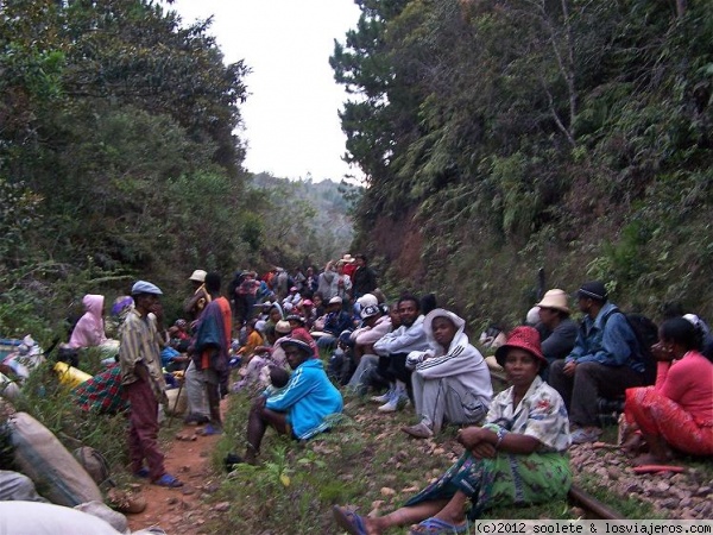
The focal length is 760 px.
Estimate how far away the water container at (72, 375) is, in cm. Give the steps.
Edge pixels: (55, 363), (88, 380)
Real span ≈ 37.6 cm
Span in pixels = √((88 − 55)² + (380 − 363)²) = 37 px
Distance = focal length × real span ÷ span in pixels = 760 × 37.6 ÷ 37 = 772.3 cm
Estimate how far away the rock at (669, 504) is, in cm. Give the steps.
Edge pixels: (660, 502), (679, 505)
Real span ≈ 12.5 cm
Span in pixels = √((679 − 660)² + (505 − 502)²) = 19 px
Distance = focal length × real span ÷ span in pixels = 760 × 12.5 ÷ 19 = 500.0 cm
